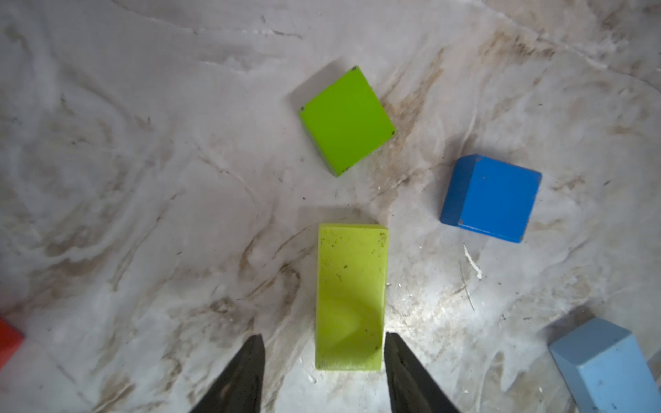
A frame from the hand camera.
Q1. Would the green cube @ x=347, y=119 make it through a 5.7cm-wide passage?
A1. yes

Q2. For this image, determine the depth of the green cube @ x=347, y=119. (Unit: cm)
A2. 9.3cm

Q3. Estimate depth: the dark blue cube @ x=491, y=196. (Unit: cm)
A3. 9.8cm

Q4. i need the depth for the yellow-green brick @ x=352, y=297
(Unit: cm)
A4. 10.1cm

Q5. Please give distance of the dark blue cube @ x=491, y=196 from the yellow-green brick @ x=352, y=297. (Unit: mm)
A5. 71mm

